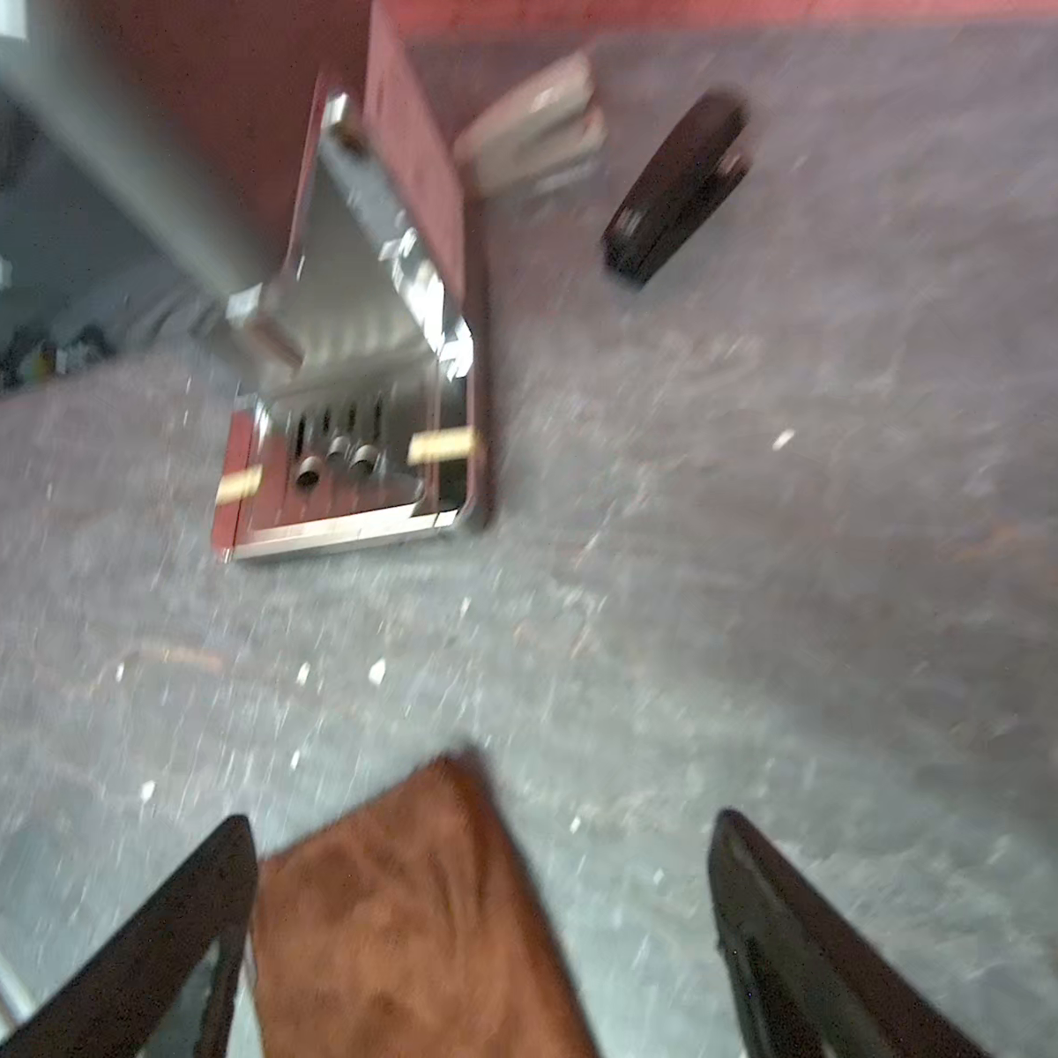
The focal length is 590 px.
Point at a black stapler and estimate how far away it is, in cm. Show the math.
Pixel: (691, 174)
Endpoints: (648, 163), (713, 212)
Span in pixels = √((713 - 648)² + (212 - 163)²) = 81 px
True span ≈ 4.7 cm
Depth = focal length × true span / span in pixels = 590 × 4.7 / 81 = 34.2 cm
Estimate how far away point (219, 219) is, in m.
0.17
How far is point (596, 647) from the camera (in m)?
0.30
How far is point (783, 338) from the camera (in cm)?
32.0
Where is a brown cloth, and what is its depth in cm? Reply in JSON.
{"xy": [404, 942], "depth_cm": 27.0}
